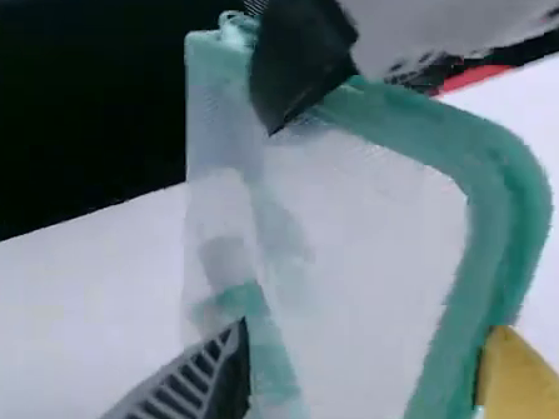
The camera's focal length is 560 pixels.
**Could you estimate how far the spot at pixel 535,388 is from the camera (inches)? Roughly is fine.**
Around 4 inches.

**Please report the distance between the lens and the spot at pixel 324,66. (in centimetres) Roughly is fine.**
That's 15 centimetres.

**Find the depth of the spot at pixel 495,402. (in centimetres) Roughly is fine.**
The spot at pixel 495,402 sits about 10 centimetres away.

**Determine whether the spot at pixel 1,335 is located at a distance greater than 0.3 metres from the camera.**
yes

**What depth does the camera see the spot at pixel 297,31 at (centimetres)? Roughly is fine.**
I'd estimate 15 centimetres.

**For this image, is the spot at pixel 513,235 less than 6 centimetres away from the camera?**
no

